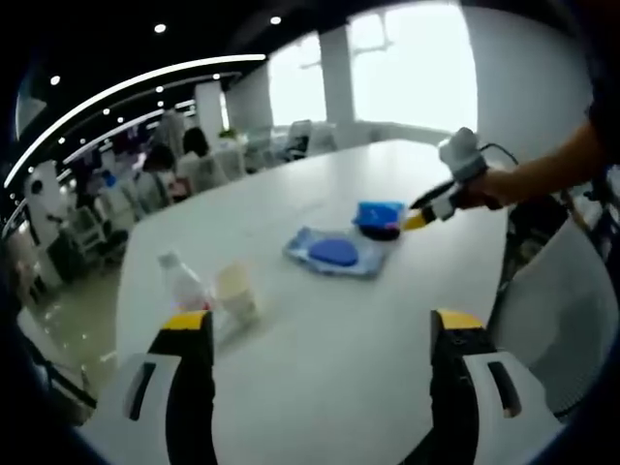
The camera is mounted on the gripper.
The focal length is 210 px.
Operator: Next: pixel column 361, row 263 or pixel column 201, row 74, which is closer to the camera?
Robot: pixel column 361, row 263
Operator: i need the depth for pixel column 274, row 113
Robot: 3.98 meters
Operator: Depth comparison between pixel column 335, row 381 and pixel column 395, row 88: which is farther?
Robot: pixel column 395, row 88
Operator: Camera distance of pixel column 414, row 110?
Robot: 2.03 meters
